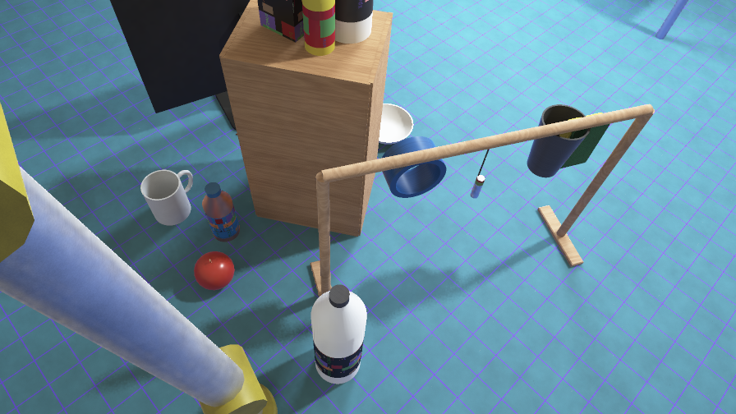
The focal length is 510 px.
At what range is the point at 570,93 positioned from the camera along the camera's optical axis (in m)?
1.46

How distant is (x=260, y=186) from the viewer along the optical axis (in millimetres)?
1062

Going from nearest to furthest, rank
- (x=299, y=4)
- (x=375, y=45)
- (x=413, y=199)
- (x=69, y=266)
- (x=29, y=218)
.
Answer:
(x=29, y=218)
(x=69, y=266)
(x=299, y=4)
(x=375, y=45)
(x=413, y=199)

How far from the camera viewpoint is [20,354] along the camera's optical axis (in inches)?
37.95

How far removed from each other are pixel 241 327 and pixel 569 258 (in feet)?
2.38

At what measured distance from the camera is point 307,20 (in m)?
0.76

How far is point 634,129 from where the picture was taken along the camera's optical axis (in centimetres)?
87.3

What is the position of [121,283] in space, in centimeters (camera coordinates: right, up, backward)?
(-19.6, -6.1, -40.5)

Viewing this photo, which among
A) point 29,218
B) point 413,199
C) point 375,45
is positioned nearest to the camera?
point 29,218

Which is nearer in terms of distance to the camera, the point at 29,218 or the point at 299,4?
the point at 29,218

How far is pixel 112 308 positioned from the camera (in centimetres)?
40.1

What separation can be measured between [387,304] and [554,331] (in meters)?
0.35

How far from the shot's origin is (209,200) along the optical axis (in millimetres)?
1020

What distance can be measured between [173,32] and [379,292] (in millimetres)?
711

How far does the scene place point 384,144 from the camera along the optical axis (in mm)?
1310

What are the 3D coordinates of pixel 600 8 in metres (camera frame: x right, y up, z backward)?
(0.781, 0.665, -1.703)

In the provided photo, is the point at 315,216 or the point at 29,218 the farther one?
the point at 315,216

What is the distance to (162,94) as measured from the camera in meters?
1.20

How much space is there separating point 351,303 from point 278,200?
40.7cm

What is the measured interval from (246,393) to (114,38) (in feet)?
3.99

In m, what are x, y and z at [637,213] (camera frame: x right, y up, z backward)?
(0.653, -0.015, -1.233)

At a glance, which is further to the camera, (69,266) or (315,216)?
(315,216)

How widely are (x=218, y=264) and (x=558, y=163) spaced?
667 mm
